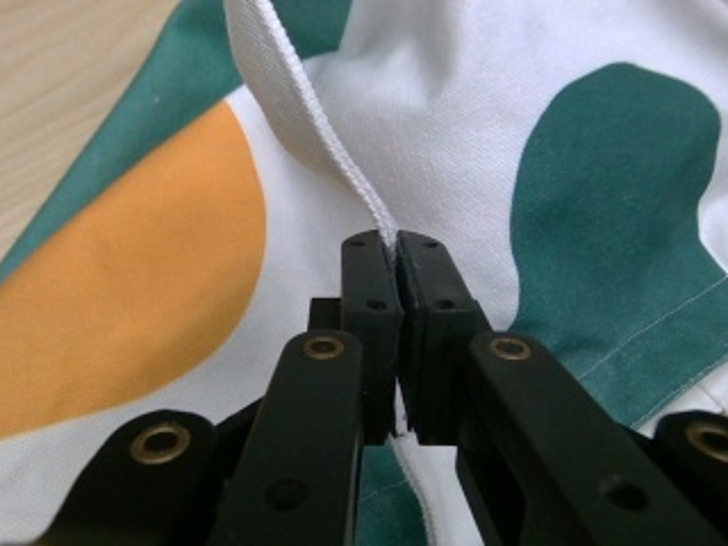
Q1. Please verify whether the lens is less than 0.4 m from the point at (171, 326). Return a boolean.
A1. True

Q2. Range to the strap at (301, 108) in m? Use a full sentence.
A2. Measured from the camera, the strap at (301, 108) is 0.127 m away.

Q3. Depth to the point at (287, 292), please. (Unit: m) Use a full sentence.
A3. The photo places the point at (287, 292) at a depth of 0.187 m.

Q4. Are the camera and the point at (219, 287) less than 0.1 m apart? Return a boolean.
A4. False

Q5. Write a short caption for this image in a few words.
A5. Black gripper holding a white strap

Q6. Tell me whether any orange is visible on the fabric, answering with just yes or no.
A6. Yes

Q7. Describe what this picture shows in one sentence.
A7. A black robotic gripper is pinching a white strap over a white, green and orange patterned cloth on a light wooden surface.

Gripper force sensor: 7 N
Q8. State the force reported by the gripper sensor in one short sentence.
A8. The gripper force sensor reads 7 N.

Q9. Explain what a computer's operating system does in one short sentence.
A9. An operating system manages a computer's hardware and lets other programs run on it.

